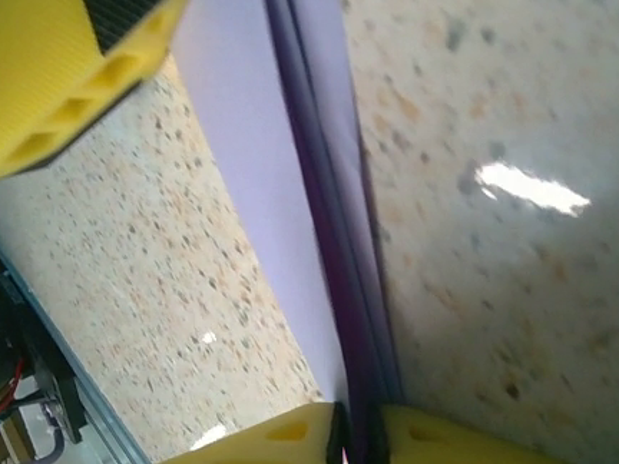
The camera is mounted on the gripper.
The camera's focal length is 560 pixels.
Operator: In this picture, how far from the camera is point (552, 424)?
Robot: ~0.067 meters
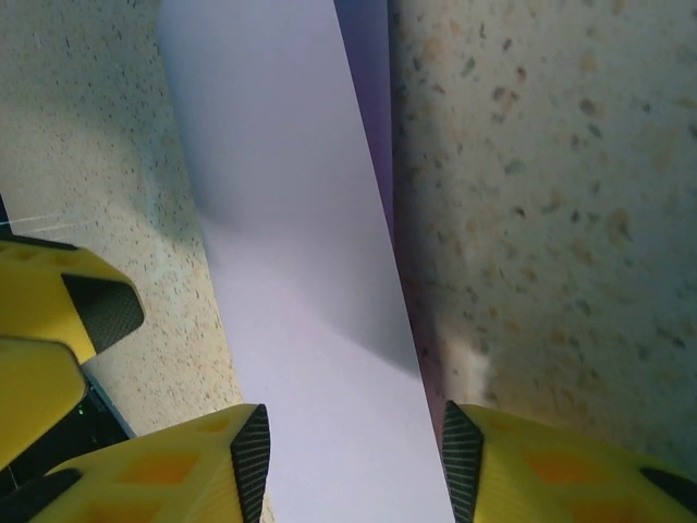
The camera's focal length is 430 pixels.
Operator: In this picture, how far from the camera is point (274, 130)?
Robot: ~0.121 meters
